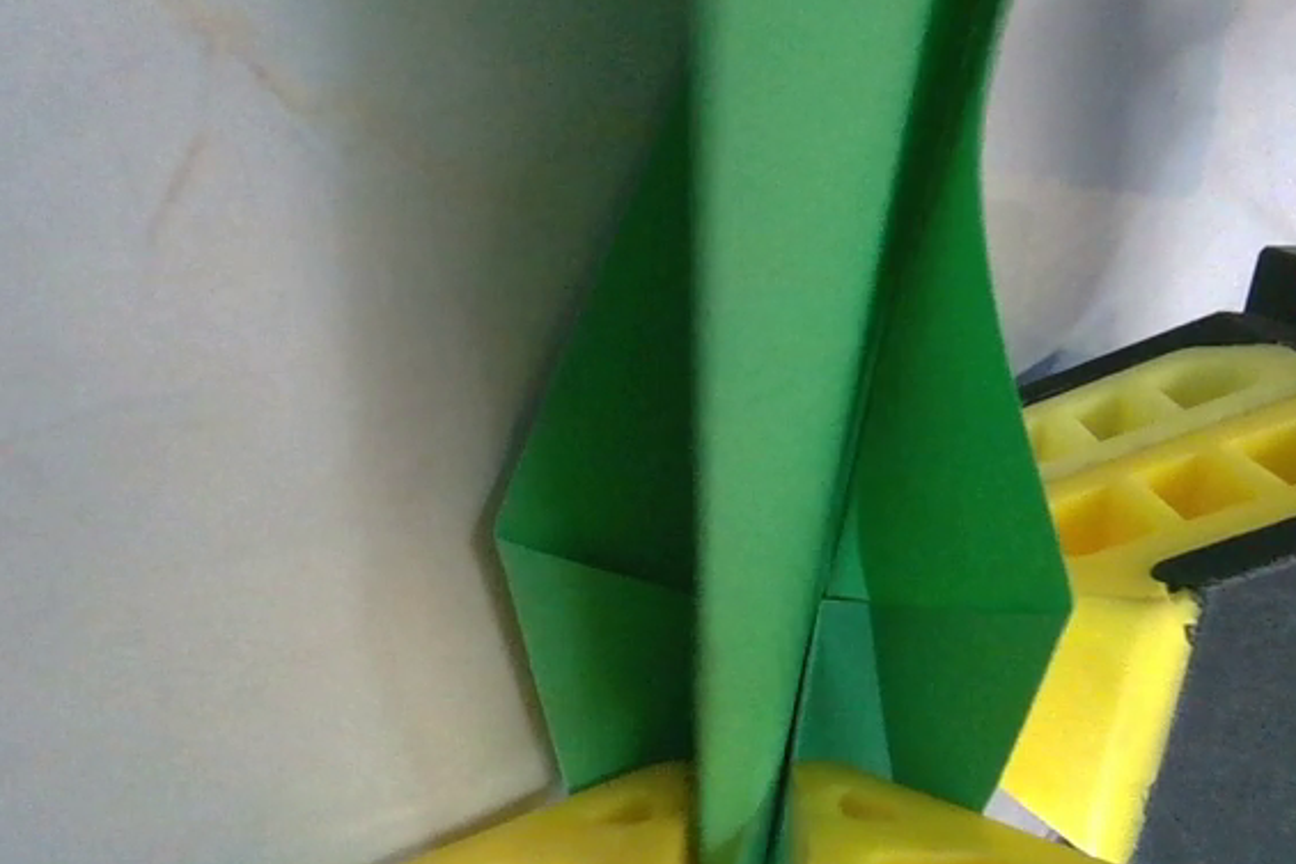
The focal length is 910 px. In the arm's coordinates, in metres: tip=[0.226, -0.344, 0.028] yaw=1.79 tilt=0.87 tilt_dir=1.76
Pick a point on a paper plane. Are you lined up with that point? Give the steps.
Paper plane: at (790, 333)
Going straight down, the gripper lands at: (745, 806)
Offset right in the image: about -0.003 m
Offset up in the image: about 0.054 m
Image right, in the arm's axes = (cos(yaw), sin(yaw)) = (cos(1.79), sin(1.79)) = (-0.217, 0.976)
Image up, in the arm's axes = (-sin(yaw), cos(yaw)) = (-0.976, -0.217)
Move = offset right * image right + offset up * image up = -0.003 * (-0.217, 0.976) + 0.054 * (-0.976, -0.217) = (-0.052, -0.015) m
New position = tip + move = (0.226, -0.344) + (-0.052, -0.015) = (0.174, -0.359) m
Length of the move = sqrt((-0.052)^2 + (-0.015)^2) = 0.054 m
Lined up (within 0.02 m)? 0.054 >= 0.02, so no
